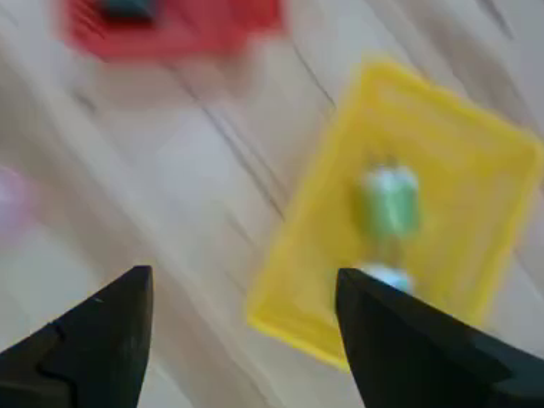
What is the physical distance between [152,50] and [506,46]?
24.1 centimetres

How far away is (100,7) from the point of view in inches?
9.95

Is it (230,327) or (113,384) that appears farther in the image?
(230,327)

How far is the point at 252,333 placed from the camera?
0.924 ft

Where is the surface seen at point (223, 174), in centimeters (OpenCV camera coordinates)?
(-3.1, -1.8, 28.5)

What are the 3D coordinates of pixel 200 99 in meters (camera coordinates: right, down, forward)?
(-0.045, -0.065, 0.285)

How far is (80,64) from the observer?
0.884ft

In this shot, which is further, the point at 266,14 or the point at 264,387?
the point at 264,387

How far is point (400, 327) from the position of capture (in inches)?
3.21

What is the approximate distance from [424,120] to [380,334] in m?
0.217

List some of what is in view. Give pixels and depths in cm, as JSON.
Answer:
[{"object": "yellow basket", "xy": [487, 163], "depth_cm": 29.0}]

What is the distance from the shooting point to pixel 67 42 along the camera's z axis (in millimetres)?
269

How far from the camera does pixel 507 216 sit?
27.1 centimetres

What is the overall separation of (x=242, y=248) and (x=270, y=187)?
0.138ft

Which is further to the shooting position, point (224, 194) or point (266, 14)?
point (224, 194)

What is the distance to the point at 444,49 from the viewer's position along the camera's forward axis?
0.327m

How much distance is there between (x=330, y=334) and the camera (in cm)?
26.7

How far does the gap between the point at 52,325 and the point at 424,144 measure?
0.271 m
